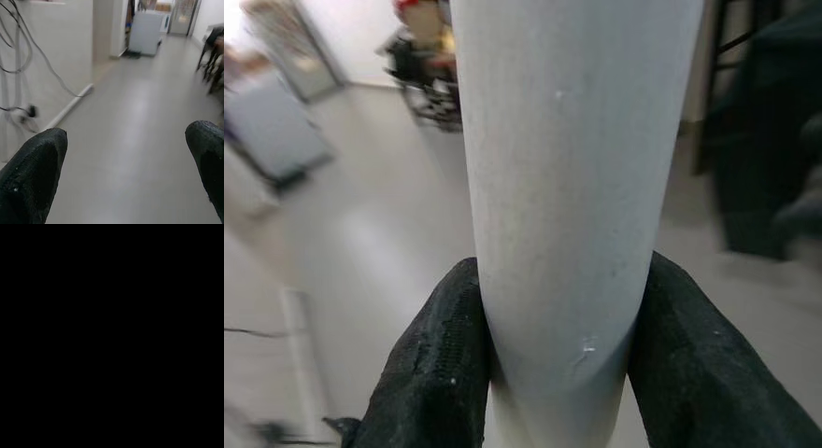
the leg @ (565, 188) distance from lens (millimeters): 55
pixel (560, 59) distance from viewpoint (millimeters): 57
depth at pixel (464, 309) (millimeters): 72
real distance pixel (463, 332) to the leg @ (565, 188) (millimeters): 33
measured depth of pixel (524, 121) (millimeters): 58
